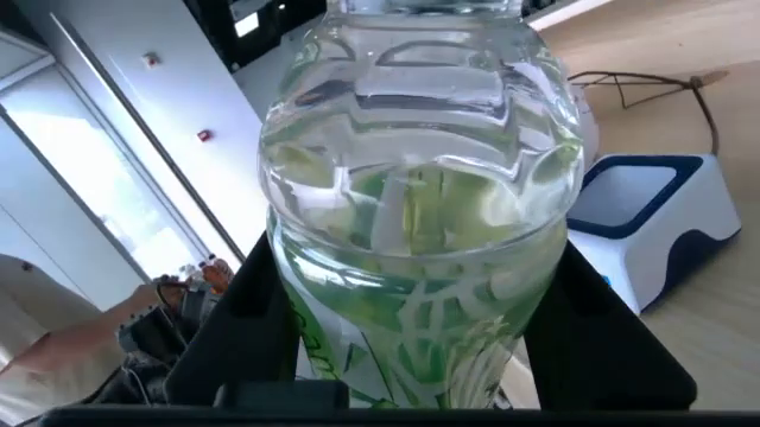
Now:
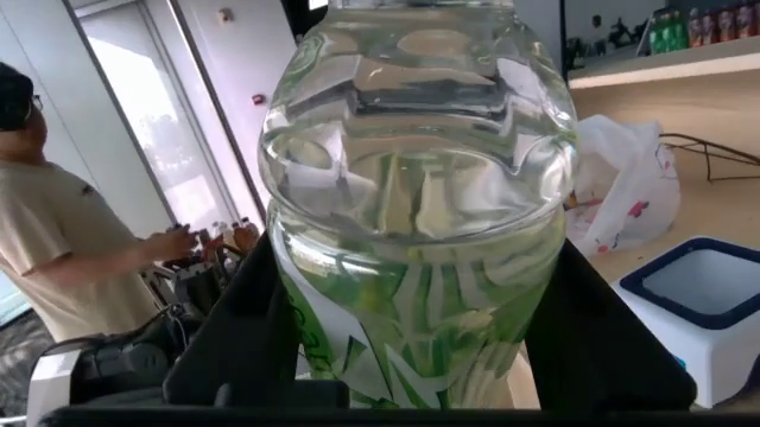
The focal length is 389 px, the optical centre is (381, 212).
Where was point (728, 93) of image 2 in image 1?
[624, 22]
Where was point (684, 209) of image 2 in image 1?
[607, 139]
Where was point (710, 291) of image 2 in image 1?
[618, 203]
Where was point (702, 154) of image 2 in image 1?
[614, 85]
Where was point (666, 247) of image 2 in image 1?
hidden
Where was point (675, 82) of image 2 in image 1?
[577, 24]
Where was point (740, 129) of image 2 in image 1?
[643, 54]
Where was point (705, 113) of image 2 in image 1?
[611, 46]
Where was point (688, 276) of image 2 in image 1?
[599, 196]
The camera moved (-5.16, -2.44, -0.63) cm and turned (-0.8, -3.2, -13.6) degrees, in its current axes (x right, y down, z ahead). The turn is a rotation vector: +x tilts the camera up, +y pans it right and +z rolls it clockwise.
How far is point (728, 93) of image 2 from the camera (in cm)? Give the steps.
Same point in image 1: (624, 22)
Lens distortion: small
Without the rotation = (624, 22) rotated by (0.8, 3.2, 13.6) degrees = (698, 76)
Parallax in x = 698 − 728 = -30 px
Pixels from centre = 698 − 381 = 317 px
Depth = (focal length × move right − pixels from centre × move ahead) ÷ parallax = (389 × (-5.16) − 317 × (-0.63)) ÷ (-30) = (-2007.24 − (-199.71)) ÷ (-30) = -1807.53 ÷ (-30) = 60.3 cm
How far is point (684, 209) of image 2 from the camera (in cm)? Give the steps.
Same point in image 1: (607, 139)
Lens distortion: small
Without the rotation = (607, 139) rotated by (0.8, 3.2, 13.6) degrees = (649, 191)
Parallax in x = 649 − 684 = -35 px
Pixels from centre = 649 − 381 = 268 px
Depth = (focal length × move right − pixels from centre × move ahead) ÷ parallax = (389 × (-5.16) − 268 × (-0.63)) ÷ (-35) = (-2007.24 − (-168.84)) ÷ (-35) = -1838.4 ÷ (-35) = 52.5 cm
